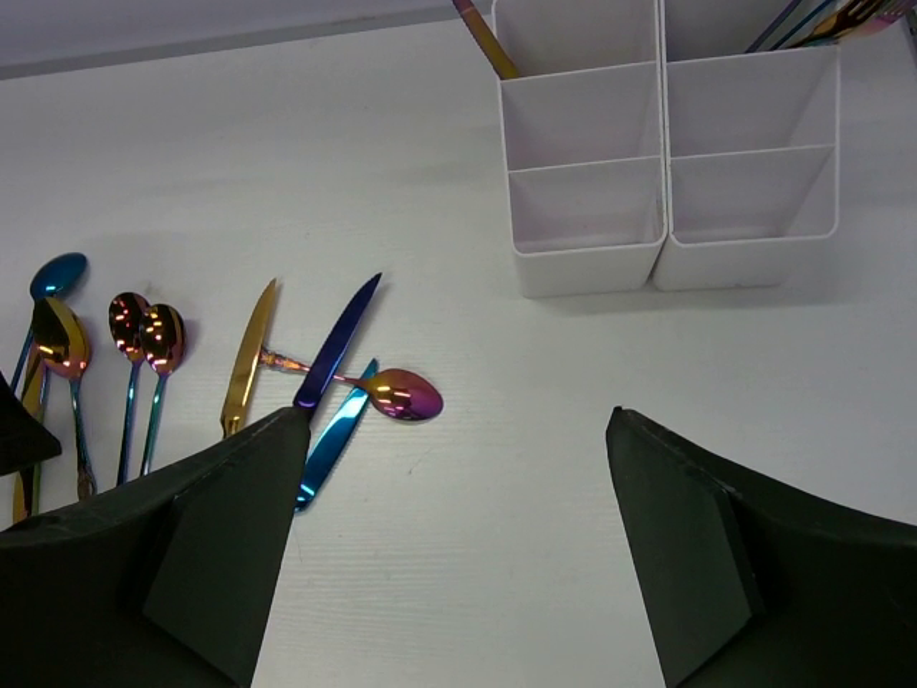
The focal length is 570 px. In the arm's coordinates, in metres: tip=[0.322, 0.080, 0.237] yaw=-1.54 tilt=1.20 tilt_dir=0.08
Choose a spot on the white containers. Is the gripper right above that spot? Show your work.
White containers: pixel (659, 158)
Going straight down, the gripper lands at: (514, 494)
Error right in the picture ≈ 0.100 m
Error up in the picture ≈ 0.182 m
Picture right, in the arm's axes = (cos(yaw), sin(yaw)) = (cos(-1.54), sin(-1.54)) = (0.031, -1.000)
Picture up, in the arm's axes = (-sin(yaw), cos(yaw)) = (1.000, 0.031)
Move = error right × picture right + error up × picture up = 0.100 × (0.031, -1.000) + 0.182 × (1.000, 0.031) = (0.185, -0.094) m
Target = tip + move = (0.322, 0.080) + (0.185, -0.094) = (0.507, -0.014) m
Length of the move = √(0.185² + (-0.094)²) = 0.208 m
Lined up (within 0.02 m)? 0.208 ≥ 0.02, so no
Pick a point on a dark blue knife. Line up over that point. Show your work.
Dark blue knife: pixel (337, 344)
Going straight down, the gripper lands at: (514, 494)
Error right in the picture ≈ -0.126 m
Error up in the picture ≈ 0.110 m
Picture right, in the arm's axes = (cos(yaw), sin(yaw)) = (cos(-1.54), sin(-1.54)) = (0.031, -1.000)
Picture up, in the arm's axes = (-sin(yaw), cos(yaw)) = (1.000, 0.031)
Move = error right × picture right + error up × picture up = -0.126 × (0.031, -1.000) + 0.110 × (1.000, 0.031) = (0.106, 0.129) m
Target = tip + move = (0.322, 0.080) + (0.106, 0.129) = (0.428, 0.209) m
Length of the move = √(0.106² + 0.129²) = 0.167 m
Lined up already (within 0.02 m)? 0.167 ≥ 0.02, so no
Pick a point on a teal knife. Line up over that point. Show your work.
Teal knife: pixel (331, 436)
Going straight down, the gripper lands at: (514, 494)
Error right in the picture ≈ -0.127 m
Error up in the picture ≈ 0.042 m
Picture right, in the arm's axes = (cos(yaw), sin(yaw)) = (cos(-1.54), sin(-1.54)) = (0.031, -1.000)
Picture up, in the arm's axes = (-sin(yaw), cos(yaw)) = (1.000, 0.031)
Move = error right × picture right + error up × picture up = -0.127 × (0.031, -1.000) + 0.042 × (1.000, 0.031) = (0.038, 0.128) m
Target = tip + move = (0.322, 0.080) + (0.038, 0.128) = (0.360, 0.208) m
Length of the move = √(0.038² + 0.128²) = 0.134 m
Lined up already (within 0.02 m)? 0.134 ≥ 0.02, so no
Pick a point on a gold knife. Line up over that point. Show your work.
Gold knife: pixel (248, 359)
Going straight down, the gripper lands at: (514, 494)
Error right in the picture ≈ -0.198 m
Error up in the picture ≈ 0.103 m
Picture right, in the arm's axes = (cos(yaw), sin(yaw)) = (cos(-1.54), sin(-1.54)) = (0.031, -1.000)
Picture up, in the arm's axes = (-sin(yaw), cos(yaw)) = (1.000, 0.031)
Move = error right × picture right + error up × picture up = -0.198 × (0.031, -1.000) + 0.103 × (1.000, 0.031) = (0.097, 0.201) m
Target = tip + move = (0.322, 0.080) + (0.097, 0.201) = (0.419, 0.281) m
Length of the move = √(0.097² + 0.201²) = 0.223 m
Lined up already (within 0.02 m)? 0.223 ≥ 0.02, so no
